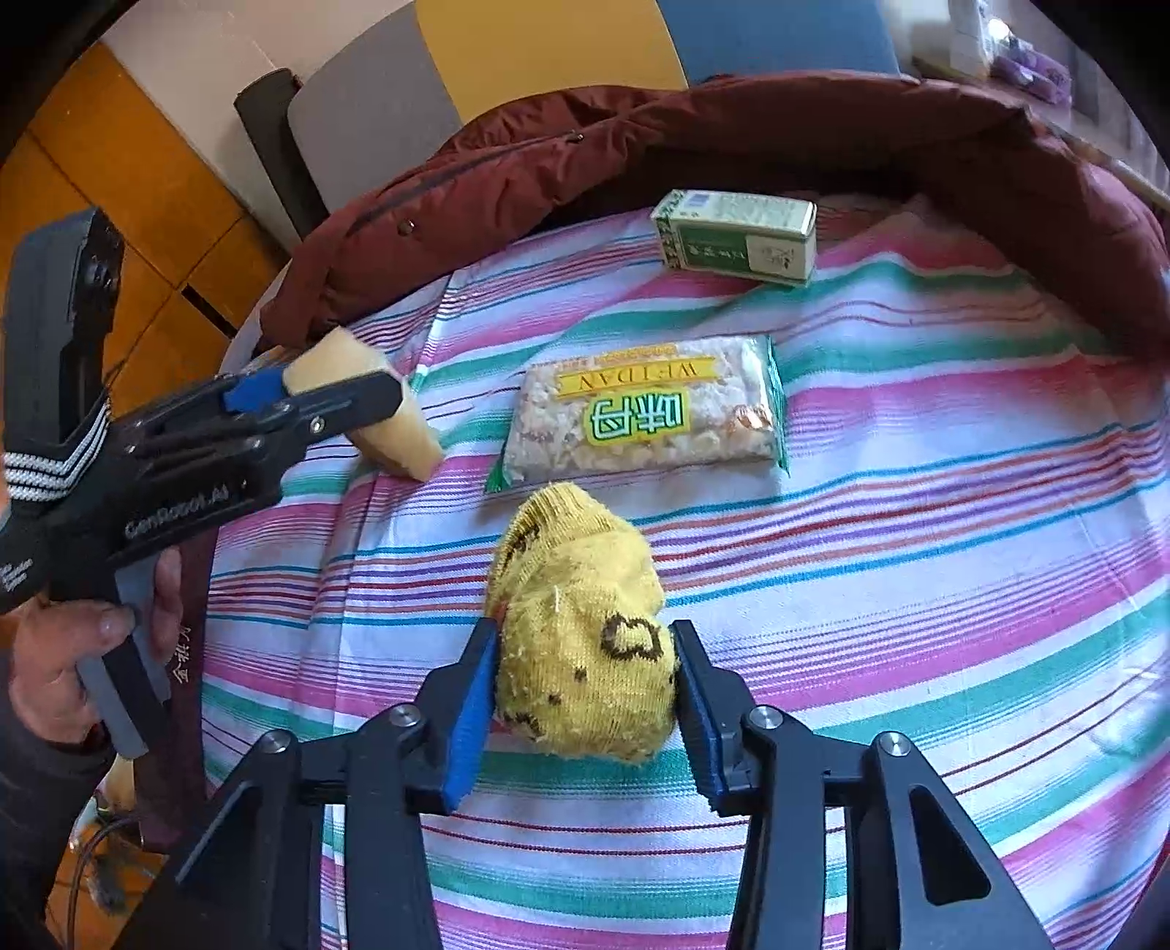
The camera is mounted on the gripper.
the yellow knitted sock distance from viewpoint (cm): 9.7
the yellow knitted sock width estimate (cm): 3.6
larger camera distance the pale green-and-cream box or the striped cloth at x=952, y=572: pale green-and-cream box
